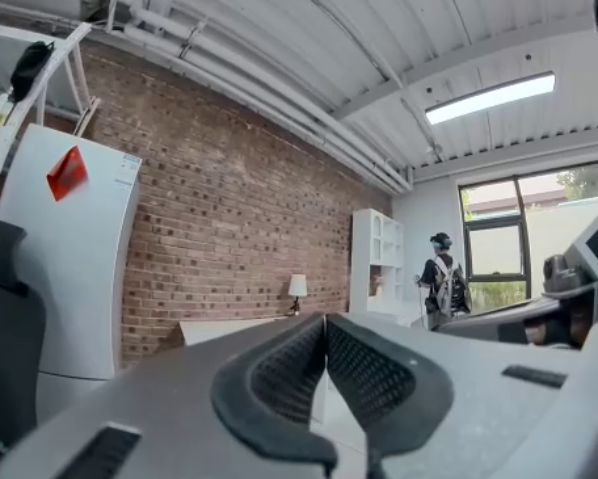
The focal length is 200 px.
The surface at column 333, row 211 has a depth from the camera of 88 in.
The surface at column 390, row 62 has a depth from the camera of 48 in.
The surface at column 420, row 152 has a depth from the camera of 96 in.
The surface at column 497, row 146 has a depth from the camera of 72 in.
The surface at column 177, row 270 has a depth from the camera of 49 in.
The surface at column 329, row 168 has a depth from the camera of 88 in.
